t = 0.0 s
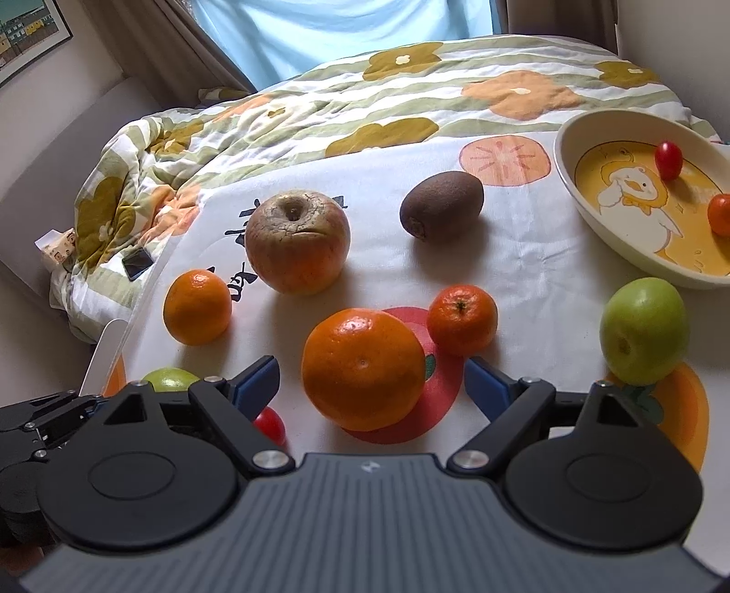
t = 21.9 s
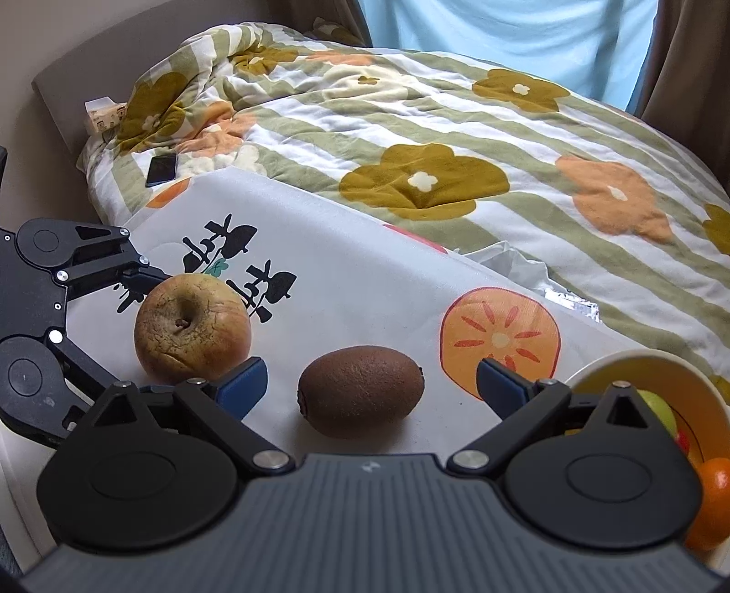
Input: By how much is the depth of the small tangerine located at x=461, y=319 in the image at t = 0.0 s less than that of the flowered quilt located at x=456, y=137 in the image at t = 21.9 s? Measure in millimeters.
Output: 514 mm
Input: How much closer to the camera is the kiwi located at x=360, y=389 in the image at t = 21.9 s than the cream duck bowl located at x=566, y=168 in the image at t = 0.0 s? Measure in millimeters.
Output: 46 mm
